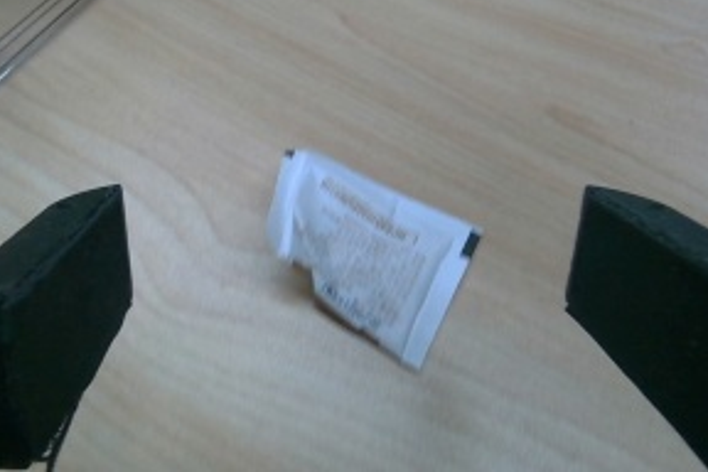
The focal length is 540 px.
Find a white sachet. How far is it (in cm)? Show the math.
Position in the image: (369, 251)
Edge pixels: (268, 215), (451, 300)
Span in pixels = √((451 - 268)² + (300 - 215)²) = 202 px
Actual span ≈ 5.9 cm
Depth = focal length · actual span / span in pixels = 540 · 5.9 / 202 = 15.8 cm
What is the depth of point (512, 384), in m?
0.150
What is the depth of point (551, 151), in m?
0.189
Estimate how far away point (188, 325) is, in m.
0.160
